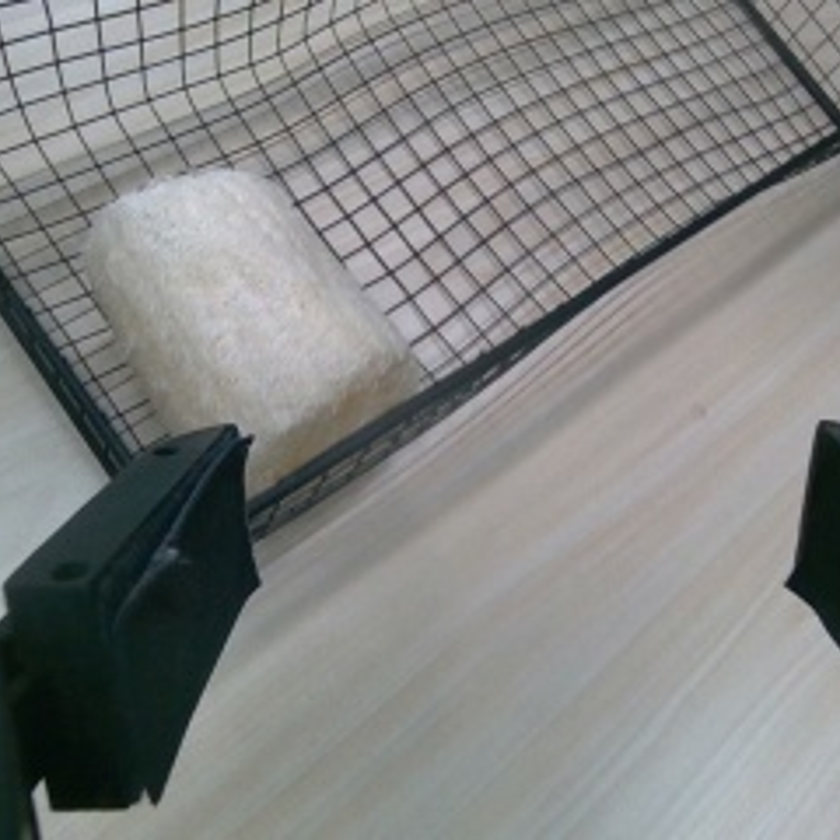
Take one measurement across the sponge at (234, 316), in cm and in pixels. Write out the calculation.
Real size ~ 5.7 cm
Opposite edges: (137, 382), (329, 253)
Size in the image = sqrt((329 - 137)**2 + (382 - 253)**2) = 231 px
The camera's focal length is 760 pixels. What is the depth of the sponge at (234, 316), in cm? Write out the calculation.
Distance = focal length * real size / size in the image = 760 * 5.7 / 231 = 18.8 cm
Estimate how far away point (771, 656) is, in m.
0.27
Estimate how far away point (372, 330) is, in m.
0.18
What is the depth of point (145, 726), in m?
0.07
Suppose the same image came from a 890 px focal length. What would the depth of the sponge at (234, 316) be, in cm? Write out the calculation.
Distance = focal length * real size / size in the image = 890 * 5.7 / 231 = 22.0 cm
